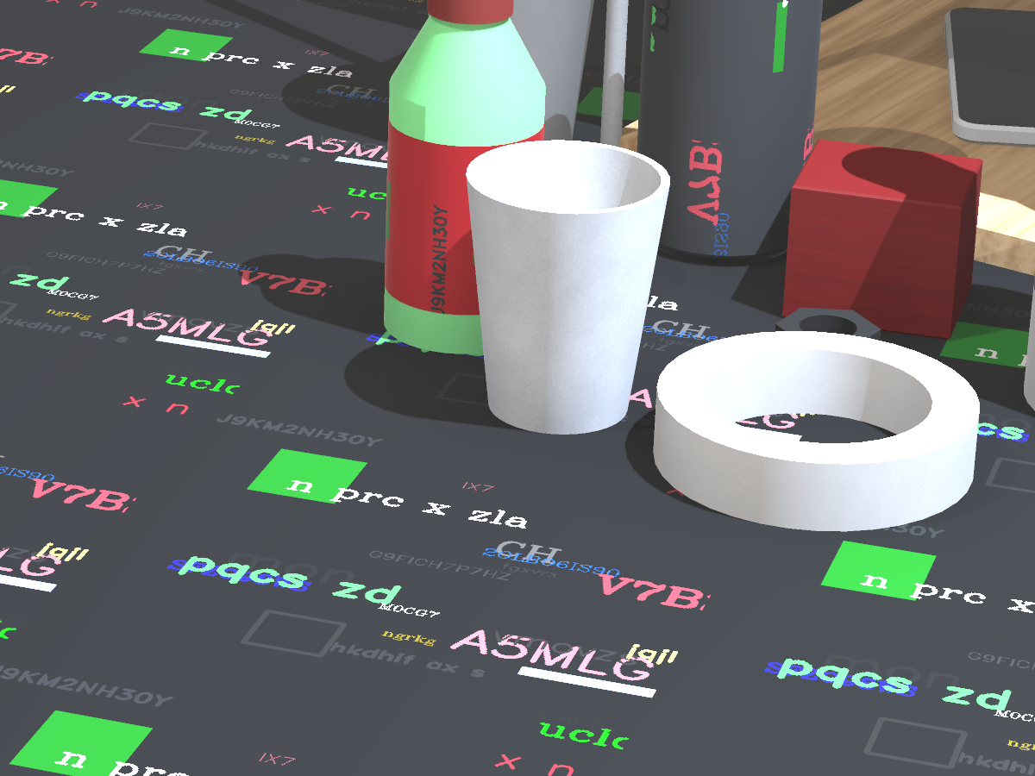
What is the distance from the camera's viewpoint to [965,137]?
1.553 metres

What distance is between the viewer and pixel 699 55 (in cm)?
142.8

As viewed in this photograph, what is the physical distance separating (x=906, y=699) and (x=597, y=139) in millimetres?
473

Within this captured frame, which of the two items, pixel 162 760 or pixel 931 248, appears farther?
pixel 931 248

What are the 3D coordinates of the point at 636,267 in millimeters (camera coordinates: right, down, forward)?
(40, -40, 1298)

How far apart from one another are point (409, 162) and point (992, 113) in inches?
12.14

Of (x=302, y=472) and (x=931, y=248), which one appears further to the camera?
(x=931, y=248)

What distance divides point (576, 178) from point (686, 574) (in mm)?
175

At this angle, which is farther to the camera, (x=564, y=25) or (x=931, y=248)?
(x=564, y=25)

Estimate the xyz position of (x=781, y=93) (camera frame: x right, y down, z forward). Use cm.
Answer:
(9.7, -10.8, 143.7)

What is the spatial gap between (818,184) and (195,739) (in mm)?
385

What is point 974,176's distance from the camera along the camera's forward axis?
55.62 inches

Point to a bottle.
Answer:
[432, 147]

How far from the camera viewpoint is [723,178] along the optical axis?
4.741ft

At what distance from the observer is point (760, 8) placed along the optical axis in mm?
1419

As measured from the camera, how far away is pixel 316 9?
171.6 centimetres

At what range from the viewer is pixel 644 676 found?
1.165 m

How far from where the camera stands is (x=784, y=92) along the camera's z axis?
1.437 metres
